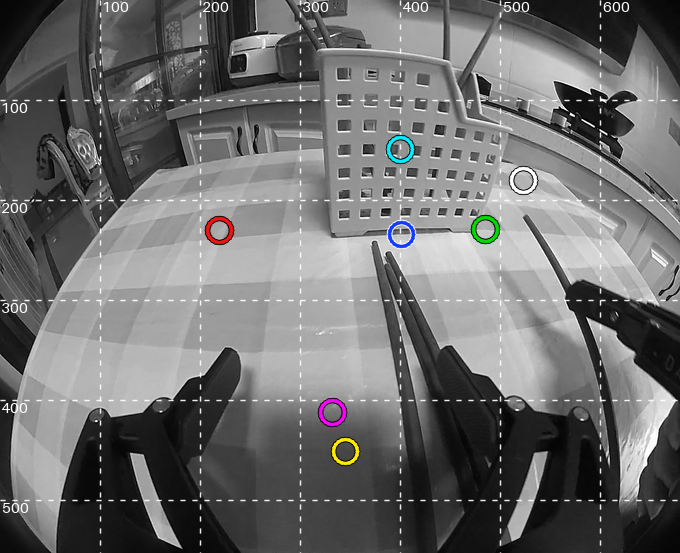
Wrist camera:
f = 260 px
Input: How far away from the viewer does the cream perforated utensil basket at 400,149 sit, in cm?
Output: 16.3 cm
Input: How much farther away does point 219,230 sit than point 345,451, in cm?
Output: 12.5 cm
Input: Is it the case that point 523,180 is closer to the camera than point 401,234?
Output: No
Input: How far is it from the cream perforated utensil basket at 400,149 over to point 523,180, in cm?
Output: 33.0 cm
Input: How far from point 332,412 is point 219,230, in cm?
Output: 19.5 cm
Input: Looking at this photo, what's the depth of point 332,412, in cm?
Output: 12.2 cm
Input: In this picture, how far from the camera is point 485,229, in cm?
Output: 23.1 cm
